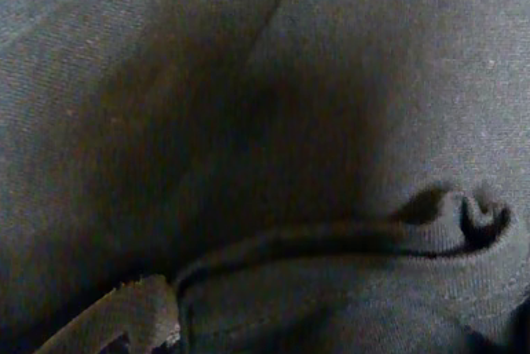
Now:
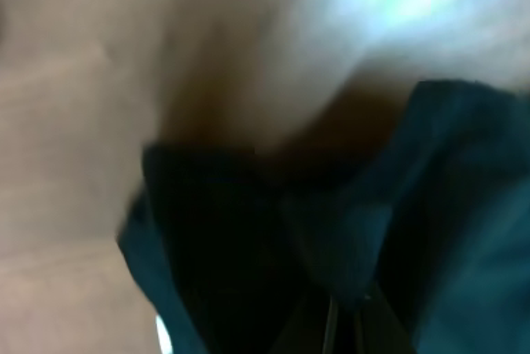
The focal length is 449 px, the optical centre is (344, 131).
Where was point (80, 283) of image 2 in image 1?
out of view
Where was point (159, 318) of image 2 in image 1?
out of view
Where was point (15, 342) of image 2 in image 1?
out of view
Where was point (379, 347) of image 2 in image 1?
on the gripper
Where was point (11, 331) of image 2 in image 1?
out of view
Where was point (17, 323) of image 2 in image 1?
out of view
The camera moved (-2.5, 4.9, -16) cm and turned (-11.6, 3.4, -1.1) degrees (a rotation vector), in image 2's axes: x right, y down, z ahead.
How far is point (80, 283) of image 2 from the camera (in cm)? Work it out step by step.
Same point in image 1: out of view, so can't triangulate
Depth ≈ 30.1 cm
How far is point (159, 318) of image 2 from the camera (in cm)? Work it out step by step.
Same point in image 1: out of view, so can't triangulate
Depth ≈ 31.2 cm
